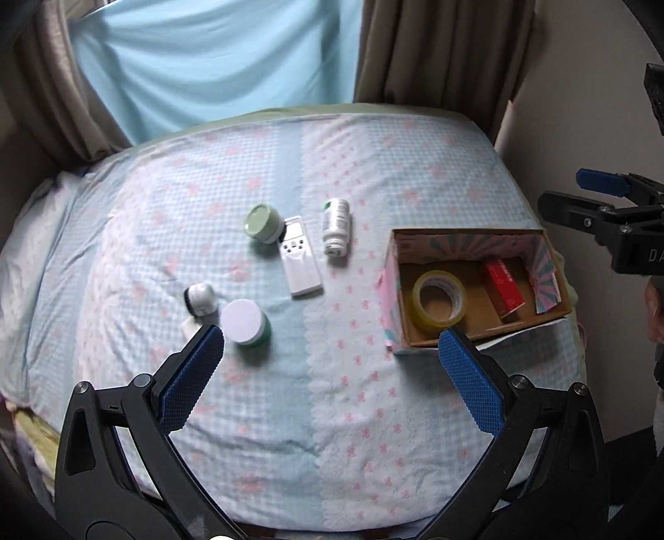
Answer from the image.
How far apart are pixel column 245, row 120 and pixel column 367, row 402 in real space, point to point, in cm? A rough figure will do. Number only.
80

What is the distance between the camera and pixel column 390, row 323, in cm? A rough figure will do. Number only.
37

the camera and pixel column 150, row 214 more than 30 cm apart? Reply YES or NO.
YES

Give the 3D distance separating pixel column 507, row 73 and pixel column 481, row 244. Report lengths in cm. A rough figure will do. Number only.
70

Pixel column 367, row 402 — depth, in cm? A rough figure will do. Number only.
34

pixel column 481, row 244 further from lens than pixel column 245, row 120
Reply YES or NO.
NO

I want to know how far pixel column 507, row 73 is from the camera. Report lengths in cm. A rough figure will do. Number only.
54

